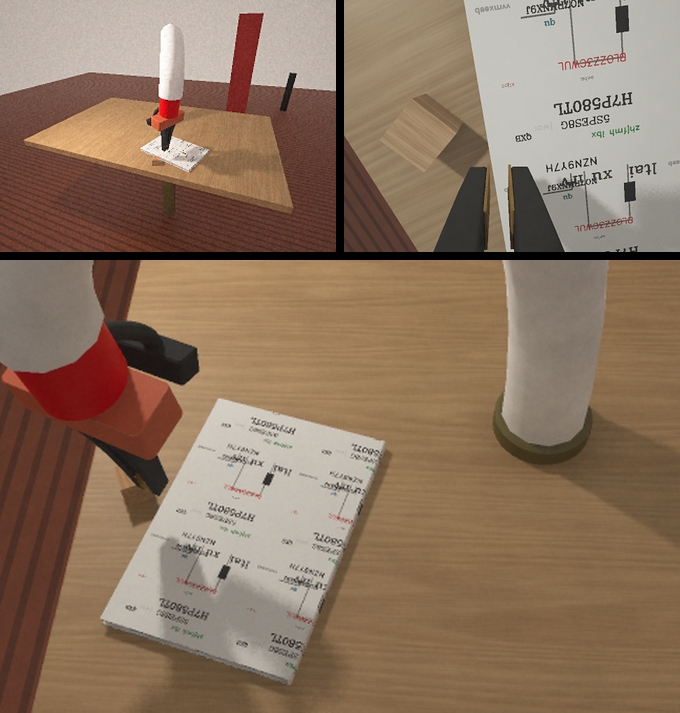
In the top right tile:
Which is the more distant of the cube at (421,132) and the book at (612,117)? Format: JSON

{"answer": "book"}

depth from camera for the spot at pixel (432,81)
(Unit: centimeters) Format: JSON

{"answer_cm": 14.7}

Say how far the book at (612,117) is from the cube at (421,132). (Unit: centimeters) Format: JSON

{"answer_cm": 10.4}

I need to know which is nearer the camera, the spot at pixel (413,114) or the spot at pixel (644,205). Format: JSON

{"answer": "spot at pixel (413,114)"}

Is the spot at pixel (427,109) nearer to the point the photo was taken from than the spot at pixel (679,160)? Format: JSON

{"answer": true}

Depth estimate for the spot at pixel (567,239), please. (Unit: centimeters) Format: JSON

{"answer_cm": 16.4}

